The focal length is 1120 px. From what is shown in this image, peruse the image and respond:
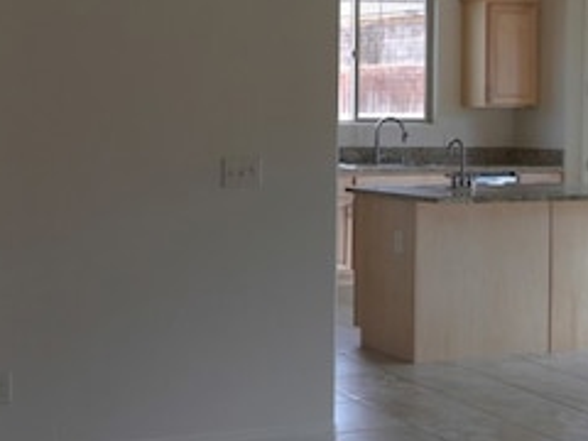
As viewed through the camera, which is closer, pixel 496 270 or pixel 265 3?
pixel 265 3

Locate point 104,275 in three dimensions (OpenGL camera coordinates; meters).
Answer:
(-0.66, -0.19, -3.90)

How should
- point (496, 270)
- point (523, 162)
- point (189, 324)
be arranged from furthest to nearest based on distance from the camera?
point (523, 162) > point (496, 270) > point (189, 324)

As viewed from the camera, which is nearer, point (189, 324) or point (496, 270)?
point (189, 324)

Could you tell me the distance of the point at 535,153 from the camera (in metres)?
9.21

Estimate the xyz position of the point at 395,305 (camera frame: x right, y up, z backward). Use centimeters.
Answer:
(53, -44, -611)

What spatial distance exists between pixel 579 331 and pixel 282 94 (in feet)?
9.78

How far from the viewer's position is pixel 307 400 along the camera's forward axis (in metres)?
4.31

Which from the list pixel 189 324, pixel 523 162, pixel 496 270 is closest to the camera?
pixel 189 324

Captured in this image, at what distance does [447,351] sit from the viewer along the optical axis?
19.8 ft

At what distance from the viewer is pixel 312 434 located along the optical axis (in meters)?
4.33

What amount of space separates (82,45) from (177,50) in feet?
1.16

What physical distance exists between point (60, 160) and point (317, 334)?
1.20 metres

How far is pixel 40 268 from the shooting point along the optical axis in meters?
3.79

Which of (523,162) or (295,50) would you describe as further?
(523,162)

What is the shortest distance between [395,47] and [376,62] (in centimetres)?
21

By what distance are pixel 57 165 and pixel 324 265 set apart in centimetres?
111

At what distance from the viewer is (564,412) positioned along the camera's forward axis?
5.04m

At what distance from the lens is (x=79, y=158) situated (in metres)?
3.83

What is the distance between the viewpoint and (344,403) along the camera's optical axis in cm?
505

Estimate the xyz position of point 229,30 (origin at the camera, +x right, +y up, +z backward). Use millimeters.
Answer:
(-235, 688, -4043)

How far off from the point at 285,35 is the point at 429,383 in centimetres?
210

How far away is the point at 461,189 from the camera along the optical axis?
6.12 m
